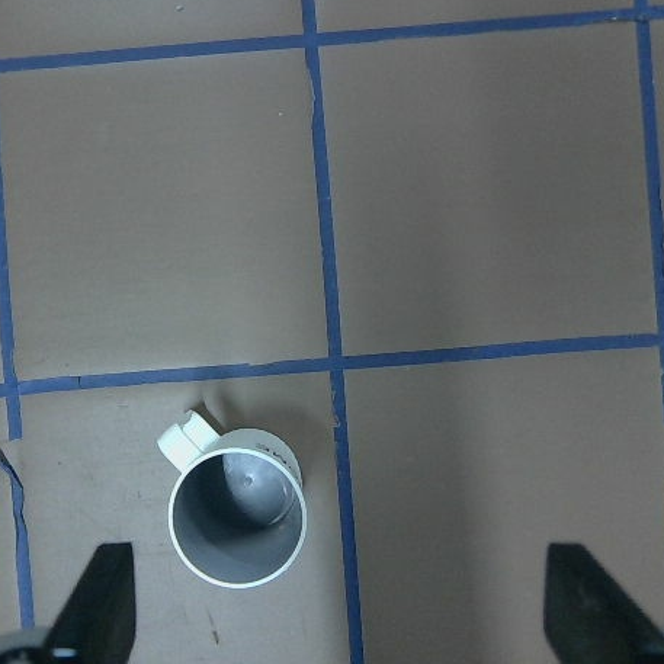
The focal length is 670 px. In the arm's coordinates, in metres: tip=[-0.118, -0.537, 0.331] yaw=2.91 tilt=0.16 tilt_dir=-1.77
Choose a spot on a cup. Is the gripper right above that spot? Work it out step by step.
Cup: at (239, 515)
Going straight down, the gripper lands at: (307, 419)
Error right in the picture ≈ -0.053 m
Error up in the picture ≈ -0.069 m
Picture right, in the arm's axes = (cos(yaw), sin(yaw)) = (cos(2.91), sin(2.91)) = (-0.973, 0.230)
Picture up, in the arm's axes = (-sin(yaw), cos(yaw)) = (-0.230, -0.973)
Move = error right × picture right + error up × picture up = -0.053 × (-0.973, 0.230) + (-0.069) × (-0.230, -0.973) = (0.067, 0.055) m
Goal = tip + move = (-0.118, -0.537) + (0.067, 0.055) = (-0.051, -0.482) m
Length of the move = √(0.067² + 0.055²) = 0.087 m
Lined up (within 0.02 m)? 0.087 ≥ 0.02, so no
